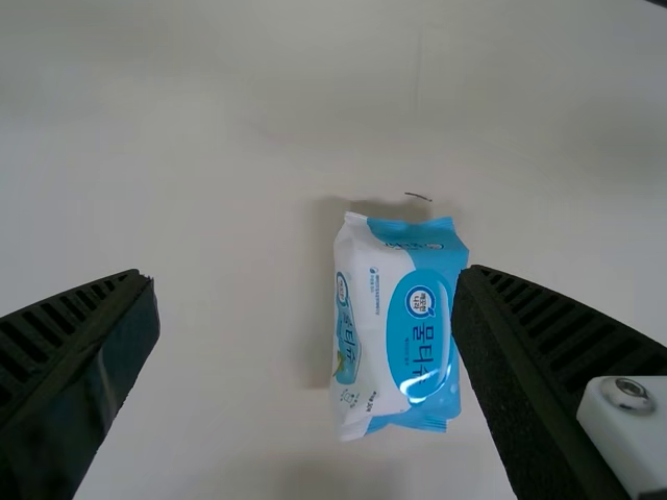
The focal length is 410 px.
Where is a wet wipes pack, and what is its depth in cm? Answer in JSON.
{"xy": [394, 377], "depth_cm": 24.2}
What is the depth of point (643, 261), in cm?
38.3
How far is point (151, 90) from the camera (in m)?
0.240
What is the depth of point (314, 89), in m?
0.270
